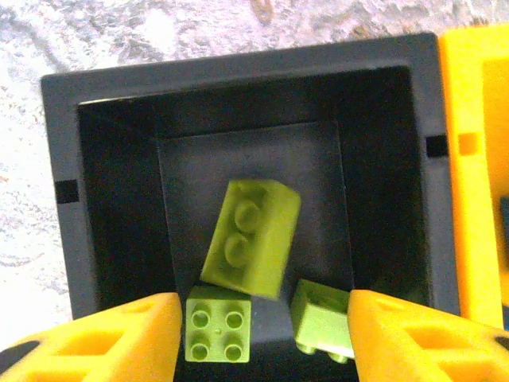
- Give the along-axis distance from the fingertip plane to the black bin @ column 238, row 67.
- The black bin @ column 238, row 67: 3.4 centimeters.
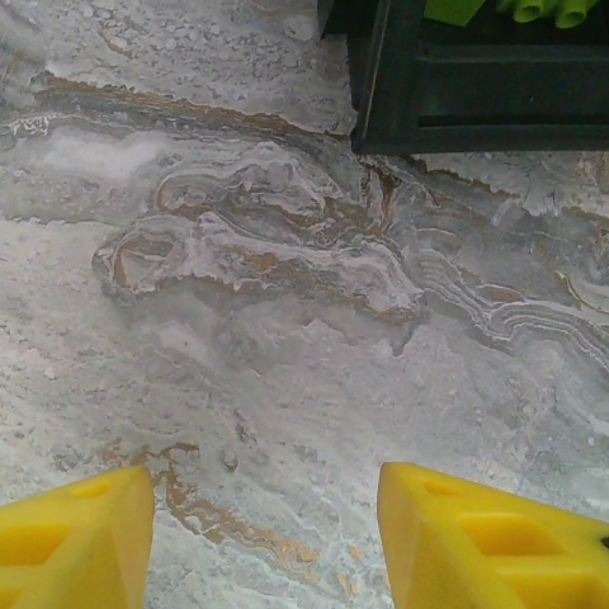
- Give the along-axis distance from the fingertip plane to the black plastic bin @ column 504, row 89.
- The black plastic bin @ column 504, row 89: 7.7 centimeters.
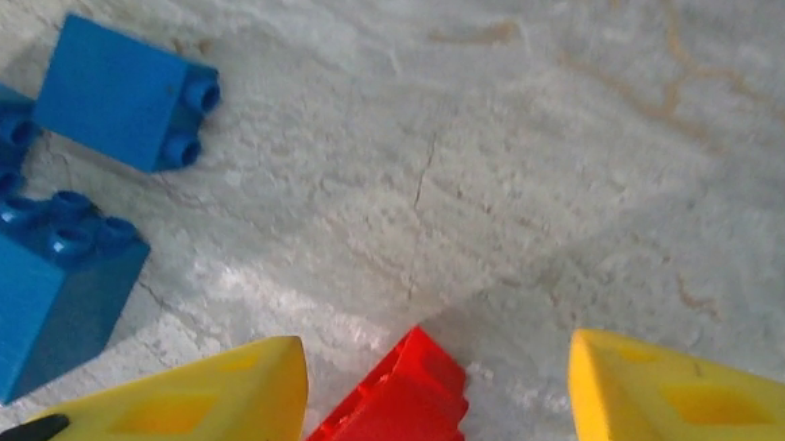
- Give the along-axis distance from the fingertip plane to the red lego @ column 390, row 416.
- The red lego @ column 390, row 416: 1.4 centimeters.
